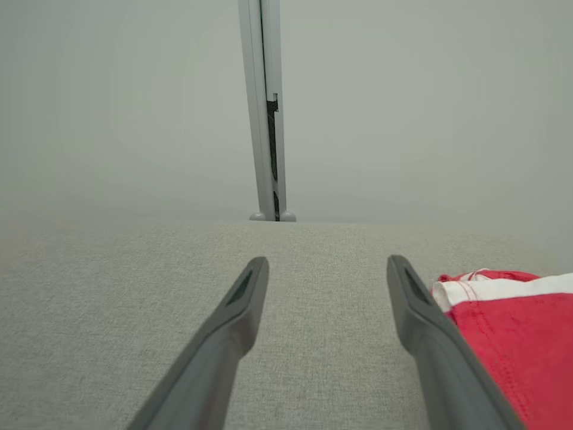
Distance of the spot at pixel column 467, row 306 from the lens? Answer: 0.161 meters
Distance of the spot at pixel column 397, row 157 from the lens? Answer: 0.518 meters
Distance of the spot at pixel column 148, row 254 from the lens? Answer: 0.347 meters
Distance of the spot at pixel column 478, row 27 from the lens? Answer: 0.390 meters
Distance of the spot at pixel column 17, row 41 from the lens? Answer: 0.494 meters
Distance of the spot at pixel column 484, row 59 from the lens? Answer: 0.414 meters
